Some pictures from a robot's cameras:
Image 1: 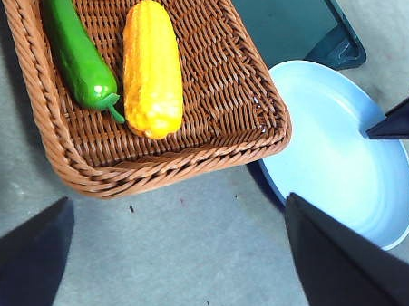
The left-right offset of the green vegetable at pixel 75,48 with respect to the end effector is 3.1 in to the left.
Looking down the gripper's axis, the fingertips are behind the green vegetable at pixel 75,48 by 7.8 in.
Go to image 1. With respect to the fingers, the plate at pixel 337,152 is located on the right.
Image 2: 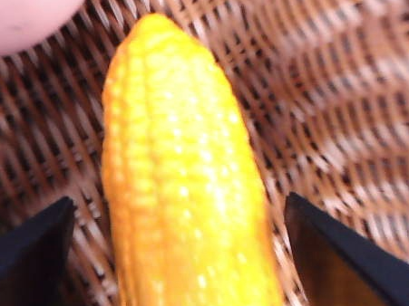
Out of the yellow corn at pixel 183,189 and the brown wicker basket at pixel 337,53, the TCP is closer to the yellow corn.
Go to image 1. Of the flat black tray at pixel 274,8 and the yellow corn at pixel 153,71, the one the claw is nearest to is the yellow corn.
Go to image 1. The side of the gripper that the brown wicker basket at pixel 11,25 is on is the left.
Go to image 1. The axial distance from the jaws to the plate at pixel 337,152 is 11.2 in.
